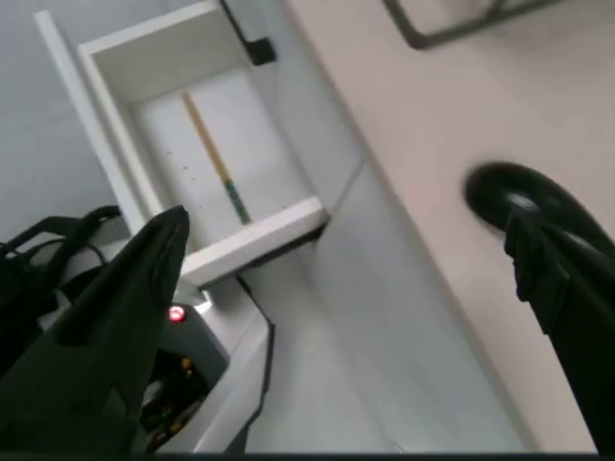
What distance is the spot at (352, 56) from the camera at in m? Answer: 0.233 m
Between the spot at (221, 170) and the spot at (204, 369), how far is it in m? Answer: 0.351 m
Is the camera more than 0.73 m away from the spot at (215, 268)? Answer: no
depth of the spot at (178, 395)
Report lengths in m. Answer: 0.758 m
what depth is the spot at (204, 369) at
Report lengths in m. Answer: 0.737 m
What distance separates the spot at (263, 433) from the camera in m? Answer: 0.923 m
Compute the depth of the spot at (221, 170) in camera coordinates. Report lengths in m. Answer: 0.641 m
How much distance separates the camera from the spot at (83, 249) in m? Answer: 0.743 m
